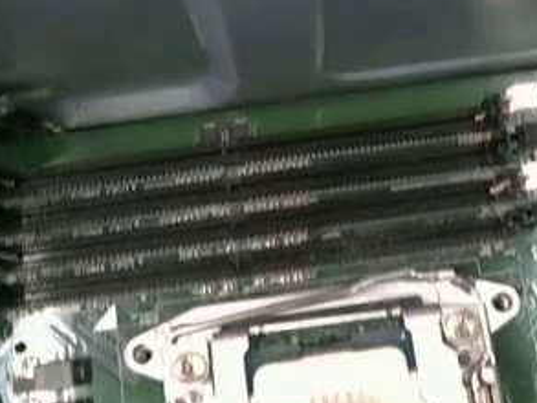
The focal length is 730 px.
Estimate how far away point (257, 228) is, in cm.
19.4
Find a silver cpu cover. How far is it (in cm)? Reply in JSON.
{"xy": [393, 348], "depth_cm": 18.0}
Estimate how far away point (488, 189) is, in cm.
19.4
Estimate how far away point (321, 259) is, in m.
0.192
